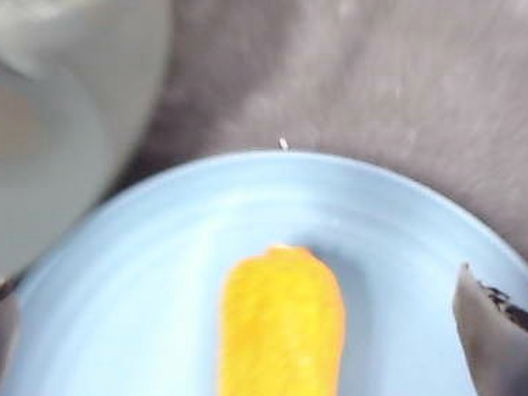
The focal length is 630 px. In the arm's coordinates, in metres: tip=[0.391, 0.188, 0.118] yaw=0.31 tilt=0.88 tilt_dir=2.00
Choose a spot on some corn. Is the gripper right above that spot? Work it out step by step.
Corn: at (280, 361)
Where the gripper would land: (268, 367)
Offset right in the picture ~ 0.004 m
Offset up in the picture ~ 0.002 m
Picture right, in the arm's axes = (cos(yaw), sin(yaw)) = (cos(0.31), sin(0.31)) = (0.952, 0.305)
Picture up, in the arm's axes = (-sin(yaw), cos(yaw)) = (-0.305, 0.952)
Move = offset right * picture right + offset up * picture up = 0.004 * (0.952, 0.305) + 0.002 * (-0.305, 0.952) = (0.003, 0.003) m
Target = tip + move = (0.391, 0.188) + (0.003, 0.003) = (0.394, 0.191) m
Length of the move = sqrt(0.003**2 + 0.003**2) = 0.004 m
Lined up (within 0.02 m)? 0.004 < 0.02, so yes
